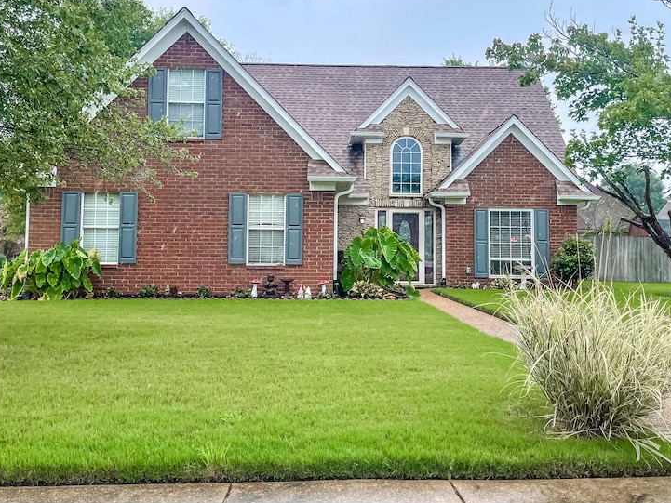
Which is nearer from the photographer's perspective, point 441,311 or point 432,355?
point 432,355

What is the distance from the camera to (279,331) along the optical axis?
9044 millimetres

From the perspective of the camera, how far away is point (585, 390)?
418 centimetres

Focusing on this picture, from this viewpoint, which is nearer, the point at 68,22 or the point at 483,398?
the point at 483,398

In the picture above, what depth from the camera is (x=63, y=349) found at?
7.65 meters

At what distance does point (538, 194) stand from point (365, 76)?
745 cm

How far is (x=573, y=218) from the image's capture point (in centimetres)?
1658

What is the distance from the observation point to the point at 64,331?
905 centimetres

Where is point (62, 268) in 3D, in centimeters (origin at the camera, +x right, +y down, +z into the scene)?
(-594, 35, 1345)

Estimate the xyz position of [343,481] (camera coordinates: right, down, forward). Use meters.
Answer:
(0.05, 1.37, 3.74)

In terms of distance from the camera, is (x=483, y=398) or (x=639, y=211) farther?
(x=639, y=211)

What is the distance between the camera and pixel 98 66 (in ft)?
23.9

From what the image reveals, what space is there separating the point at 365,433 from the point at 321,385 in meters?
1.51

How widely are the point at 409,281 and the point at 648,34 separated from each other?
8.39 m

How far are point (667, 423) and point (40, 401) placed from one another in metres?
4.84

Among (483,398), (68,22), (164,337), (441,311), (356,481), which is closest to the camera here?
(356,481)

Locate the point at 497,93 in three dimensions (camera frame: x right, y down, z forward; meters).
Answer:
(5.42, -5.30, 20.00)

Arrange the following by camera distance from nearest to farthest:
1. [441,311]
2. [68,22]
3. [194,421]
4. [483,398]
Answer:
[194,421]
[483,398]
[68,22]
[441,311]

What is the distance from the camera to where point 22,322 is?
10009 millimetres

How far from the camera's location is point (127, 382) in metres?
5.83

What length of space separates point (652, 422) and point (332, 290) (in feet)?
34.1

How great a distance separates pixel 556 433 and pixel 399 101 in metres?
13.9

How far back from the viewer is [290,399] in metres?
5.19
